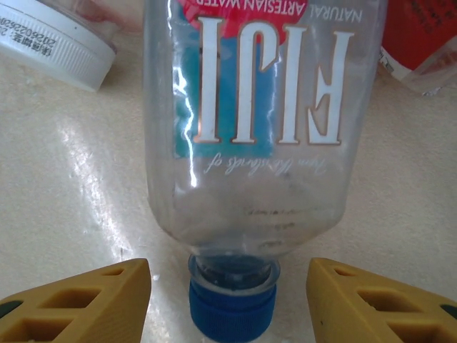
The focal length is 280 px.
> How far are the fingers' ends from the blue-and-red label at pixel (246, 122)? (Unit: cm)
The straight-line distance between the gripper tips and the blue-and-red label at pixel (246, 122) is 5.6 cm.
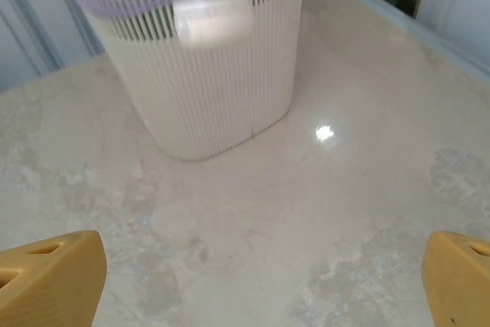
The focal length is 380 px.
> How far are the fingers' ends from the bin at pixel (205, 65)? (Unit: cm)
The straight-line distance between the gripper tips and the bin at pixel (205, 65) is 29.2 cm.
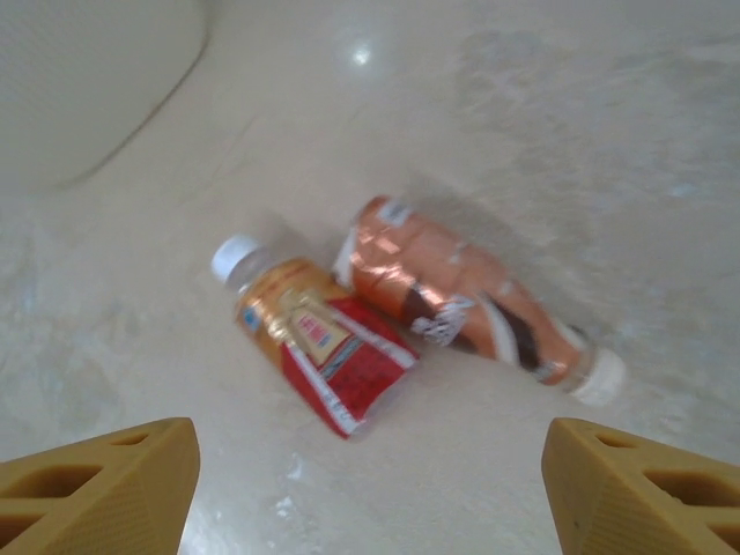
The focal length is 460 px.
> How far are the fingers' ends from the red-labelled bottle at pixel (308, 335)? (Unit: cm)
The straight-line distance between the gripper tips and the red-labelled bottle at pixel (308, 335) is 13.9 cm.
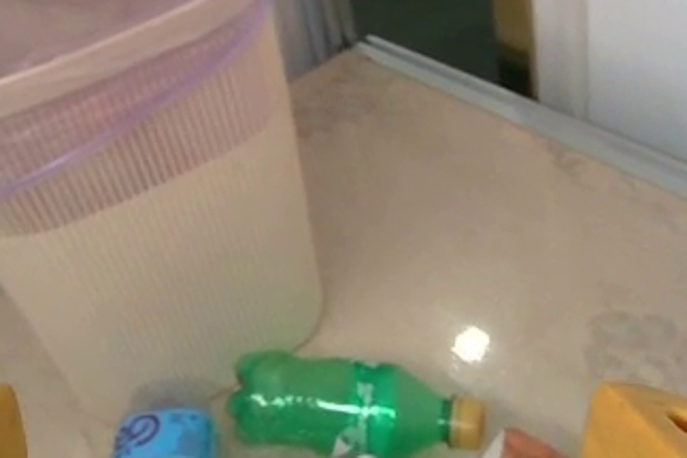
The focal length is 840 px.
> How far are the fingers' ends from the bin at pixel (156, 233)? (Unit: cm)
The straight-line distance between the gripper tips and the bin at pixel (156, 233) is 42.8 cm.
